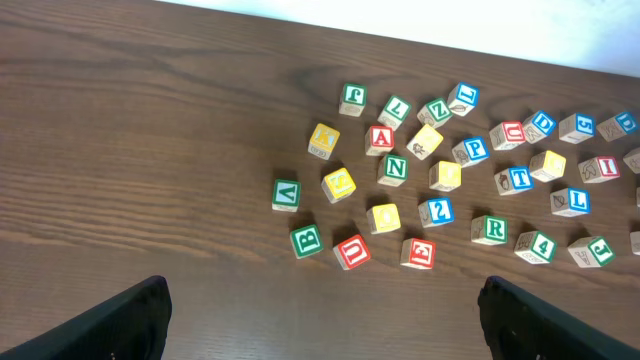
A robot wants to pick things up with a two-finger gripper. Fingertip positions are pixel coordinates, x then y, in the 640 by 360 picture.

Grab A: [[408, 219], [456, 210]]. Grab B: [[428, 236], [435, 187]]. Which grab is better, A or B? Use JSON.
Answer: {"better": "A", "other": "blocked"}

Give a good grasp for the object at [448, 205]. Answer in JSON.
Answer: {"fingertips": [[405, 194], [458, 233]]}

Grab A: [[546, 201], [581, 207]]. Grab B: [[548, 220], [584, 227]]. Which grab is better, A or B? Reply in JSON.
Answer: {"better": "A", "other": "slips"}

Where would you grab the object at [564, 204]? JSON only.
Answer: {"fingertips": [[546, 190], [580, 217]]}

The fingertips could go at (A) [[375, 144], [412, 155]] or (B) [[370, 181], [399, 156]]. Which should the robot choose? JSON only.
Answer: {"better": "B", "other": "misses"}

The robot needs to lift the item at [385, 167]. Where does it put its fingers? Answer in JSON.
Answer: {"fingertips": [[370, 169], [408, 177]]}

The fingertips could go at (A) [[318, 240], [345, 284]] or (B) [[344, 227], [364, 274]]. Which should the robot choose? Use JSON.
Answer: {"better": "B", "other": "blocked"}

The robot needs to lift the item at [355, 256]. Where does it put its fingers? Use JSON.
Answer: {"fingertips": [[329, 263], [368, 243]]}

